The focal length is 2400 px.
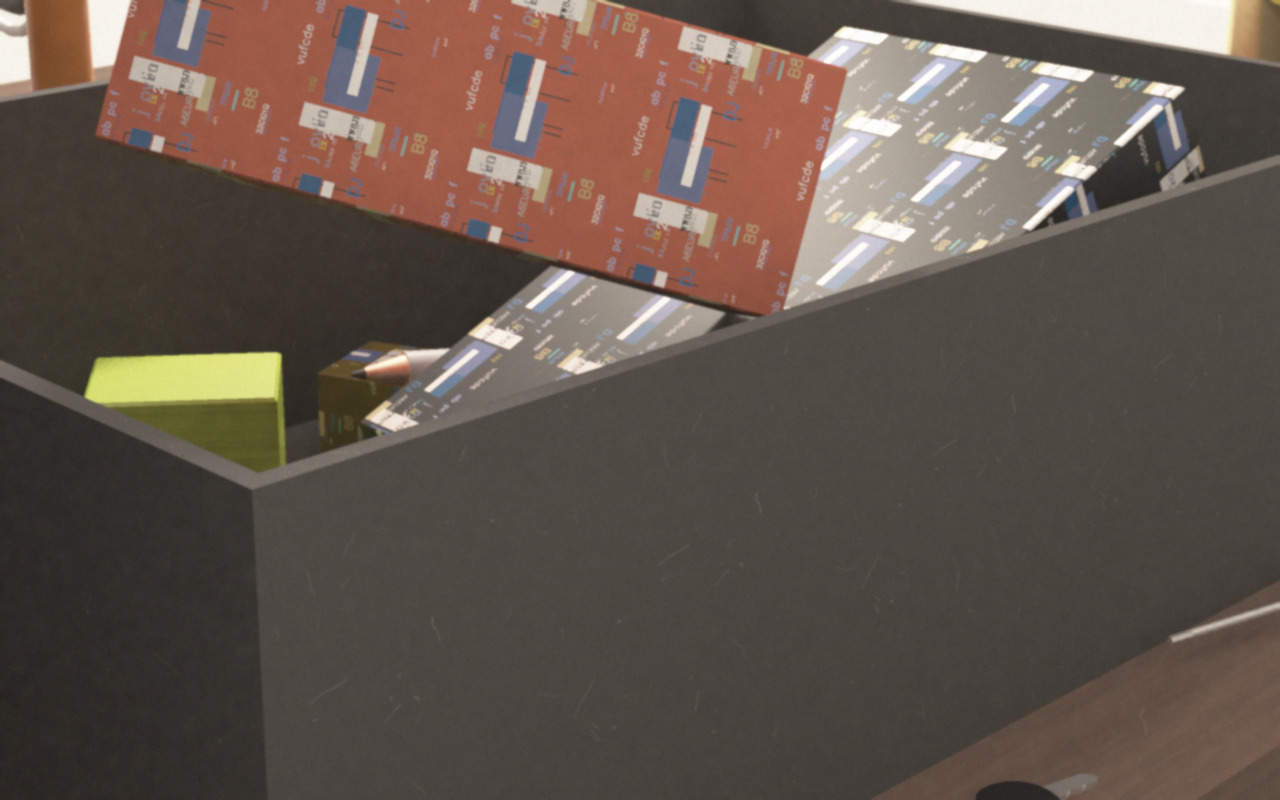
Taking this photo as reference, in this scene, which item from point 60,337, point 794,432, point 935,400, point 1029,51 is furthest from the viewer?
point 1029,51

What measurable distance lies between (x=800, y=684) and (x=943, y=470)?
0.271 feet

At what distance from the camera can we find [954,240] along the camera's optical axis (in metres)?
0.888

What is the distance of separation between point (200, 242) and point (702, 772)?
0.411m

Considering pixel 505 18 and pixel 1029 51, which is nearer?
pixel 505 18

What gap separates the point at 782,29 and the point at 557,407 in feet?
2.026

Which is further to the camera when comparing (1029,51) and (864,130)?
(1029,51)

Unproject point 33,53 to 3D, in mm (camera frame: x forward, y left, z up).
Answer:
(1074, 271, 155)

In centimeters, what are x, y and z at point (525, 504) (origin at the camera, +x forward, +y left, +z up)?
(61.7, 2.9, -2.7)

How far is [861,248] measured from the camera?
0.904 m

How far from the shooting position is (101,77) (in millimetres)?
1769

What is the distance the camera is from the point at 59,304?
3.172ft

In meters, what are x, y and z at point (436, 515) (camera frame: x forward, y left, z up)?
(0.595, 0.050, -0.029)

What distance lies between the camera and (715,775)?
0.702 metres

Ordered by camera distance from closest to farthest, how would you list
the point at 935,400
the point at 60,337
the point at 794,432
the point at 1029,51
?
the point at 794,432
the point at 935,400
the point at 60,337
the point at 1029,51

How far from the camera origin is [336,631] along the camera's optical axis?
1.904 ft

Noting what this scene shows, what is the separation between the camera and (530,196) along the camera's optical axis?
0.735 meters

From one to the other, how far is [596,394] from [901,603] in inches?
6.56

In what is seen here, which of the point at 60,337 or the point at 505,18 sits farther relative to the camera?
the point at 60,337

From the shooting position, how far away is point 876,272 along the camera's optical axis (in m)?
0.888

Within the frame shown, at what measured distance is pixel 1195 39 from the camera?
5.447m

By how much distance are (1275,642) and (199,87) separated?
0.433 m

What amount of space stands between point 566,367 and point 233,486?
1.178 ft
